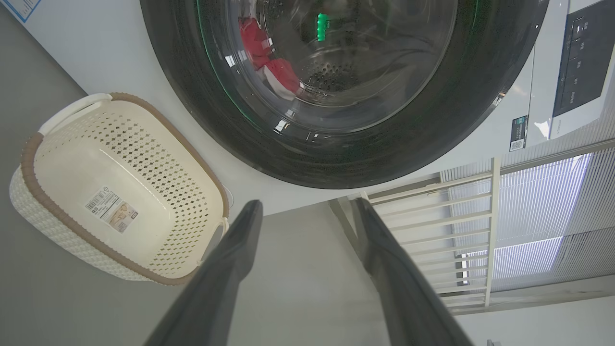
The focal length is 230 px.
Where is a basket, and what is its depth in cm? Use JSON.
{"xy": [143, 143], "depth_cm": 44.0}
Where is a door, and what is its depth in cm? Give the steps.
Pixel: (432, 129)
Edge pixels: (177, 94), (505, 94)
Apparent size = 505 - 177 = 328 px
Physical size ≈ 47.3 cm
Depth = focal length * physical size / apparent size = 230 * 47.3 / 328 = 33.2 cm
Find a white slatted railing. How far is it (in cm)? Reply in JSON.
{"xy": [432, 226], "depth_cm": 174.9}
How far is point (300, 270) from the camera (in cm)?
100.0
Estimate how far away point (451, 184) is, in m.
1.501
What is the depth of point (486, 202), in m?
1.523
